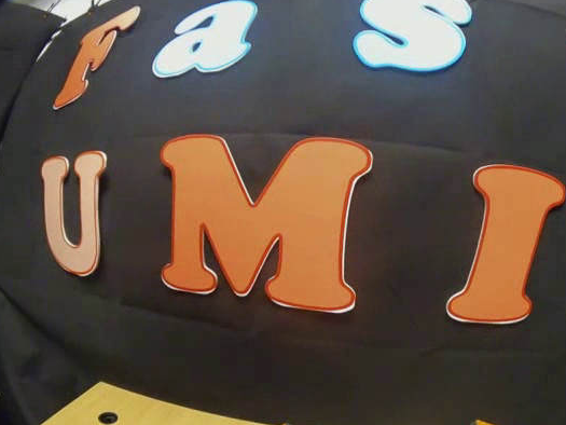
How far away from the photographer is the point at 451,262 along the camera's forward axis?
46.4cm

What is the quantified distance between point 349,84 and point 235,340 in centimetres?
51.6

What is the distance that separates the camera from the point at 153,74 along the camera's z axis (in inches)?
23.51

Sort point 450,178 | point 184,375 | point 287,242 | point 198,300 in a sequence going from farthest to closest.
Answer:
1. point 184,375
2. point 198,300
3. point 287,242
4. point 450,178

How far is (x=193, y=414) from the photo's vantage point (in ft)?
2.211

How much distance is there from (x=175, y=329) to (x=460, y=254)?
53.6 centimetres

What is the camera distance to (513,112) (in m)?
0.419

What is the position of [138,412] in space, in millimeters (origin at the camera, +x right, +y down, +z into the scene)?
(-390, 496, 654)

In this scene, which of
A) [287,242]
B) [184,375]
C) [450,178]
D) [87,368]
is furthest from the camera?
[87,368]

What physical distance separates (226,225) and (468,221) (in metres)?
0.363

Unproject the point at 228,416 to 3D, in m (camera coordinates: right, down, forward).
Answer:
(-0.160, 0.511, 0.664)

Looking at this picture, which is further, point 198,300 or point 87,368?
point 87,368

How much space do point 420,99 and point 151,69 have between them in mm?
503

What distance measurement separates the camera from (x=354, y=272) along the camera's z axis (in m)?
0.499

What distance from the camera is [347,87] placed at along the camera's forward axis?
48.6 cm

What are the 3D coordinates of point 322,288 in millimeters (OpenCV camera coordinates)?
(59, 131, 511)

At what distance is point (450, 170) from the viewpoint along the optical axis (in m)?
0.450

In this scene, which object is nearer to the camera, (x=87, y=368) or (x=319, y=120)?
(x=319, y=120)

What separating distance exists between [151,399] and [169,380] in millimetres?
149

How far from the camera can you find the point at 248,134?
1.715 ft

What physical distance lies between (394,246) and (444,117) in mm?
232

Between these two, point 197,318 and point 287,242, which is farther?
point 197,318

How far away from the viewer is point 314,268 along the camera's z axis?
0.509 meters
